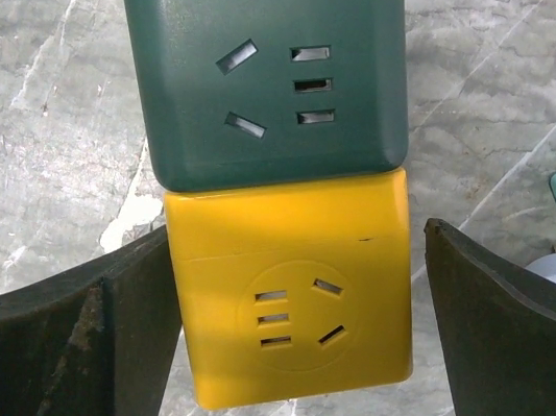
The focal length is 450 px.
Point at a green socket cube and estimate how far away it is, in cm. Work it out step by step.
Pixel: (265, 4)
Opposite edges: (133, 57), (404, 46)
Apparent size = √((404 − 133)² + (57 − 46)²) = 271 px
Physical size ≈ 5.5 cm
Depth = focal length × physical size / apparent size = 450 × 5.5 / 271 = 9.1 cm
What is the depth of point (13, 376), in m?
0.060
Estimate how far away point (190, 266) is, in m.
0.103
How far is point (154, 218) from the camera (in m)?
0.163
